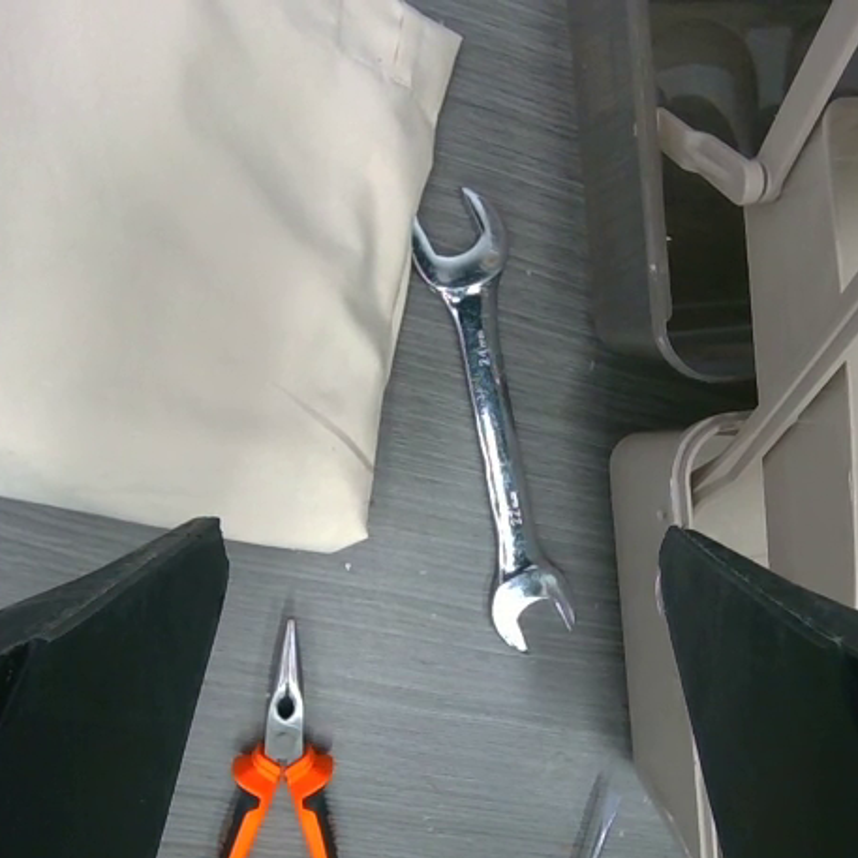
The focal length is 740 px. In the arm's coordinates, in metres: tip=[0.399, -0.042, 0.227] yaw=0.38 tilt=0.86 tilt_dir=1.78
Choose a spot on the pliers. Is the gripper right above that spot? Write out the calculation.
Pliers: at (288, 759)
Going straight down, the gripper lands at: (369, 477)
Offset right in the picture ~ -0.036 m
Offset up in the picture ~ -0.133 m
Picture right, in the arm's axes = (cos(yaw), sin(yaw)) = (cos(0.38), sin(0.38)) = (0.929, 0.371)
Picture up, in the arm's axes = (-sin(yaw), cos(yaw)) = (-0.371, 0.929)
Move = offset right * picture right + offset up * picture up = -0.036 * (0.929, 0.371) + (-0.133) * (-0.371, 0.929) = (0.016, -0.137) m
Goal = tip + move = (0.399, -0.042) + (0.016, -0.137) = (0.415, -0.179) m
Length of the move = sqrt(0.016**2 + (-0.137)**2) = 0.138 m
Lined up (within 0.02 m)? 0.138 >= 0.02, so no
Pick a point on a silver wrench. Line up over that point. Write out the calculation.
Silver wrench: at (466, 276)
Going straight down, the gripper lands at: (369, 477)
Offset right in the picture ~ 0.047 m
Offset up in the picture ~ 0.093 m
Picture right, in the arm's axes = (cos(yaw), sin(yaw)) = (cos(0.38), sin(0.38)) = (0.929, 0.371)
Picture up, in the arm's axes = (-sin(yaw), cos(yaw)) = (-0.371, 0.929)
Move = offset right * picture right + offset up * picture up = 0.047 * (0.929, 0.371) + 0.093 * (-0.371, 0.929) = (0.009, 0.104) m
Goal = tip + move = (0.399, -0.042) + (0.009, 0.104) = (0.408, 0.062) m
Length of the move = sqrt(0.009**2 + 0.104**2) = 0.104 m
Lined up to begin with (within 0.02 m)? 0.104 >= 0.02, so no
